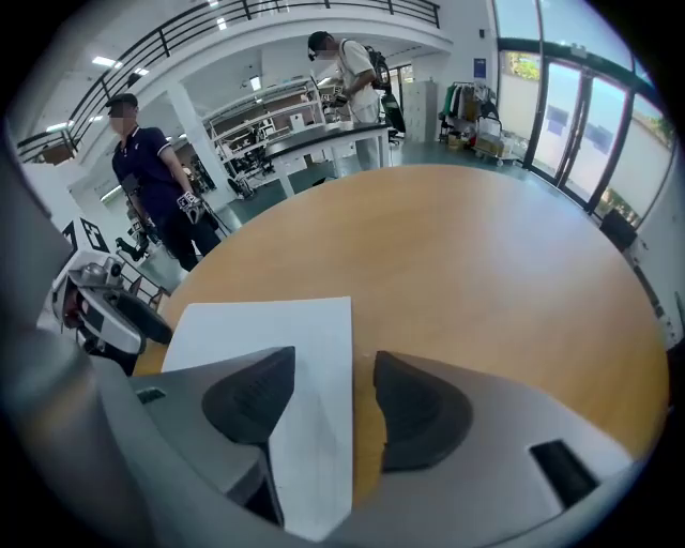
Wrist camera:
<question>What distance separates the point at (239, 199) from the camera?</question>
<answer>~9 feet</answer>
<question>Tell me which of the point at (467, 255) and the point at (341, 173) is more distant from the lens.</question>
<answer>the point at (341, 173)</answer>
<question>What's the z-distance of the point at (347, 160) from the camera?</question>
<answer>~9 feet</answer>
